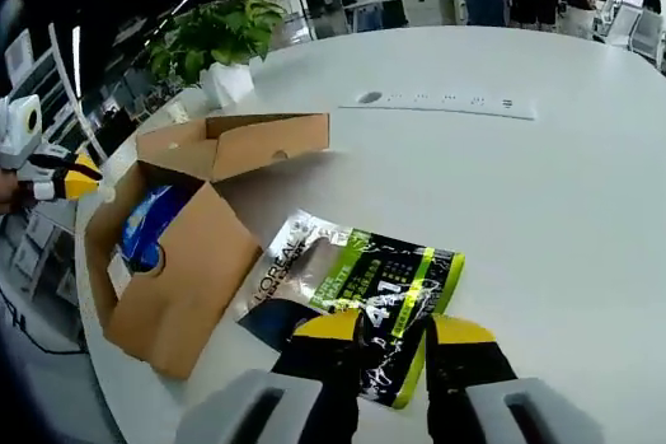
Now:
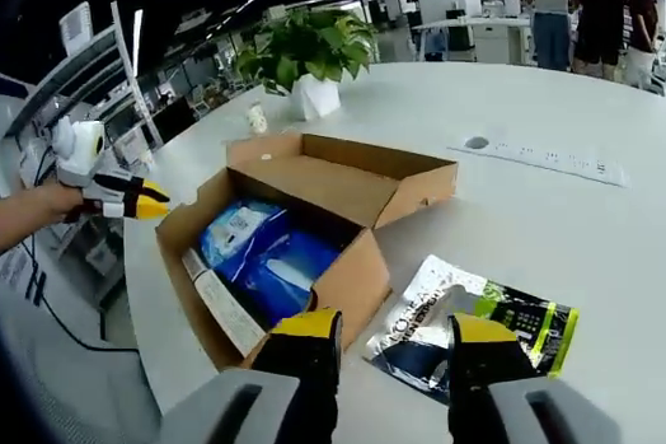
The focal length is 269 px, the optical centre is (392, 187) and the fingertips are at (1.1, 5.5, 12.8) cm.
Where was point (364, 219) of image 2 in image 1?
[205, 174]
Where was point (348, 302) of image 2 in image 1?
[208, 262]
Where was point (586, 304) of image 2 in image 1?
[477, 248]
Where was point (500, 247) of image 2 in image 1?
[373, 194]
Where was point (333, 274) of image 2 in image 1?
[177, 230]
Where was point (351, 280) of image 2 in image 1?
[205, 238]
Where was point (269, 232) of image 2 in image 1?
[160, 208]
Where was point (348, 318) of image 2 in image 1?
[211, 279]
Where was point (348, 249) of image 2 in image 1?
[189, 204]
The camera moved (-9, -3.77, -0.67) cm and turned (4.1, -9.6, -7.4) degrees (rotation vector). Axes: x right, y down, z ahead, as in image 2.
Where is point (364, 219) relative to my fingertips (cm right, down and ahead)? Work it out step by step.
Same point in image 1: (205, 174)
Lens distortion: too large to triangulate
Depth by eye ≈ 20.6 cm
Right of the camera = (x - centre x) · depth / focal length = (364 - 392) · 20.6 / 269 = -2.1 cm
Down from the camera = (y - centre y) · depth / focal length = (219 - 187) · 20.6 / 269 = 2.5 cm
Offset = (right, down, depth) - fingertips = (-2.1, 2.5, 20.6) - (1.1, 5.5, 12.8) = (-3.2, -3.0, 7.8) cm
Between the fingers? no
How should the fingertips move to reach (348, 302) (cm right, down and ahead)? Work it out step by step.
Same point in image 1: (208, 262)
Lens distortion: too large to triangulate
Depth by eye ≈ 19.0 cm
Right of the camera ≈ -3.3 cm
Down from the camera ≈ 8.7 cm
Offset = (right, down, depth) - fingertips = (-3.3, 8.7, 19.0) - (1.1, 5.5, 12.8) = (-4.4, 3.2, 6.2) cm
Between the fingers? no
